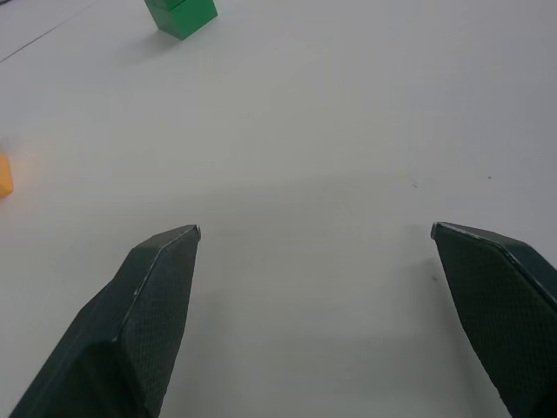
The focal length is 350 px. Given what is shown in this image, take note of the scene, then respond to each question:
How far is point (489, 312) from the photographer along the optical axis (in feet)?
0.243

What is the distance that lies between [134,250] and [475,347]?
0.081 metres

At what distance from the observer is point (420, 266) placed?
0.105 meters

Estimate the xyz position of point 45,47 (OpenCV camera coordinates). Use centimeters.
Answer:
(-18.6, -13.0, 27.0)

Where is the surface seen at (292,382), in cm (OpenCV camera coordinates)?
(0.4, 4.8, 9.5)

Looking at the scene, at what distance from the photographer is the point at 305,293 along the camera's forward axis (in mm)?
109

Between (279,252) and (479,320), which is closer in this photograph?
(479,320)

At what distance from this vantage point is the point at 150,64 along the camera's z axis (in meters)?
0.214

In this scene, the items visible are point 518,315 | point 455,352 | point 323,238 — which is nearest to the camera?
point 518,315

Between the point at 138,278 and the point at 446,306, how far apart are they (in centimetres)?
8.2

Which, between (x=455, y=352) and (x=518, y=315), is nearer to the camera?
(x=518, y=315)

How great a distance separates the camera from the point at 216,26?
221 mm

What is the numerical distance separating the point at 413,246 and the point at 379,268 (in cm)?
1.3

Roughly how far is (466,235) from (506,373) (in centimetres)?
3.1

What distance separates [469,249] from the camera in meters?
0.082

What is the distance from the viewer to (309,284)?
111mm

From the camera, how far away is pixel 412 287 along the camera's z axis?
0.102 meters

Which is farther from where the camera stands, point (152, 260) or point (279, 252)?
point (279, 252)

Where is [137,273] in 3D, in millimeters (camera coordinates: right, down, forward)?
(-27, 12, 67)

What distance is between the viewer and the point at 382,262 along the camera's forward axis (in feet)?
0.358

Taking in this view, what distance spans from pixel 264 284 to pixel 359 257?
32mm

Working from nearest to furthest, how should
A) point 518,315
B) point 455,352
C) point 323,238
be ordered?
point 518,315
point 455,352
point 323,238

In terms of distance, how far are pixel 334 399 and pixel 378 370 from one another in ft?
0.046
